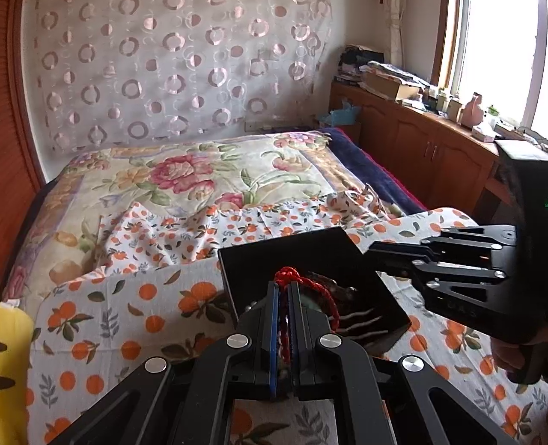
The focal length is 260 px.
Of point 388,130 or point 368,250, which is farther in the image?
point 388,130

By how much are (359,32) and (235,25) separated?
107.7cm

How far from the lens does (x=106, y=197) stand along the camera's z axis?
82.5cm

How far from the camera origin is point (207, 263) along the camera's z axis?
290 millimetres

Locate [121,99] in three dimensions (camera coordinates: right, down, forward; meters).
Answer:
(-1.095, -0.877, 1.506)

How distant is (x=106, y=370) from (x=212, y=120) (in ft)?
6.451

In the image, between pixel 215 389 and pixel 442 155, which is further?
pixel 442 155

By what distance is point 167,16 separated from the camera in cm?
127.0

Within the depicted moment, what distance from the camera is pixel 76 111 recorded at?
54.88 inches

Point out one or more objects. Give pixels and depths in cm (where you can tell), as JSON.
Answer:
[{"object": "cluttered cabinet", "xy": [433, 138], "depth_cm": 125.5}, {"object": "red cord bracelet", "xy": [284, 274]}, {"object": "floral quilt", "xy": [181, 176], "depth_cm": 97.5}]

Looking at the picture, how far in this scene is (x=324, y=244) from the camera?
0.264m

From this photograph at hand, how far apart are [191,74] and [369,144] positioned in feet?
4.578

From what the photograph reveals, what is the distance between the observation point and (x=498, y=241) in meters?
0.154

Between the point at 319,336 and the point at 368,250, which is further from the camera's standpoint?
the point at 368,250

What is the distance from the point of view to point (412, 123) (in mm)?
1371

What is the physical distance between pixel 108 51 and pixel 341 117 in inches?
68.33

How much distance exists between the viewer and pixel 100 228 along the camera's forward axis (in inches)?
27.25

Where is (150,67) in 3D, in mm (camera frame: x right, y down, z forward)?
(-870, -1078, 1457)
